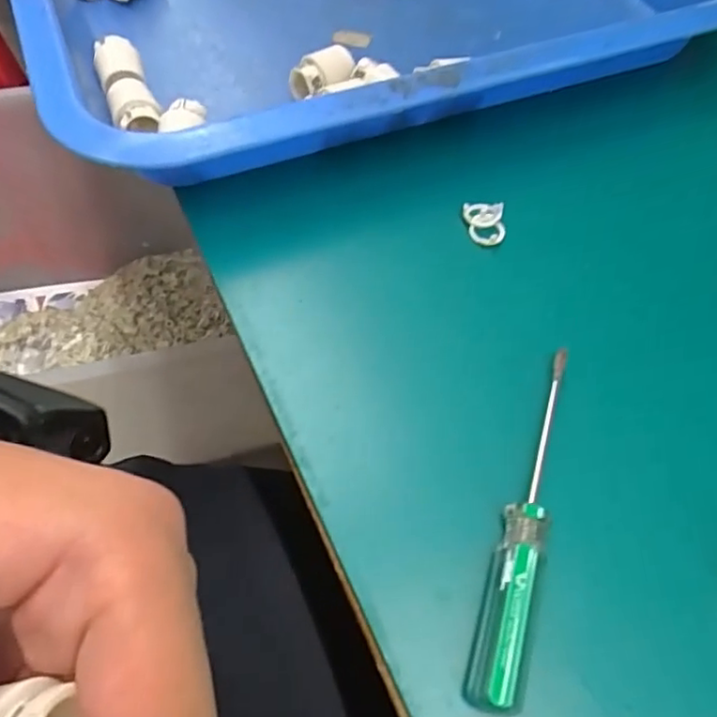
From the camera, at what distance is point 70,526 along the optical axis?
104mm

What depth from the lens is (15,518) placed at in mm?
103

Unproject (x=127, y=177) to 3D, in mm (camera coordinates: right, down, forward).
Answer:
(-366, -286, 972)

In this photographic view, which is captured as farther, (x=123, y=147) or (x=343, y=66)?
(x=343, y=66)

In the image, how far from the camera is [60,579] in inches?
4.01

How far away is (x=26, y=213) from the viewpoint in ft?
3.274

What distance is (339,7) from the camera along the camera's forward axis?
36.3 cm

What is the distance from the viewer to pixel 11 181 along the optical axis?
3.115 feet

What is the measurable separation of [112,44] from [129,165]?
98mm

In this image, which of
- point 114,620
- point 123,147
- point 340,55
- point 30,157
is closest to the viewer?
point 114,620

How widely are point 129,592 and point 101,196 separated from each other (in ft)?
3.376

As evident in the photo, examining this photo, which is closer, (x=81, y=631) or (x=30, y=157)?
(x=81, y=631)

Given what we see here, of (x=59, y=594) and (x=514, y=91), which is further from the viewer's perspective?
(x=514, y=91)

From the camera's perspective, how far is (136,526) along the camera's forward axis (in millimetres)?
109

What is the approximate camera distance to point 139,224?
1051 millimetres

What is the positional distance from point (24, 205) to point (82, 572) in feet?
3.449

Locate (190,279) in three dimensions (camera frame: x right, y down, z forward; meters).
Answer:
(-0.280, -0.133, 1.029)

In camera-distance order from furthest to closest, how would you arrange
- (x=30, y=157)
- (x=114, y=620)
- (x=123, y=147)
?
1. (x=30, y=157)
2. (x=123, y=147)
3. (x=114, y=620)

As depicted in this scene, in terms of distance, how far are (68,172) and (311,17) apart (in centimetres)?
72.9

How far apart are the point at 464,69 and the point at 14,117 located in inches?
32.85

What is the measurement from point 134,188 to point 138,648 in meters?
0.998

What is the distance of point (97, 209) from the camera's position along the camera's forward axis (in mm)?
1025

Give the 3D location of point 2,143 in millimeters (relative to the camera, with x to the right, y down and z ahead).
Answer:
(-516, -312, 891)
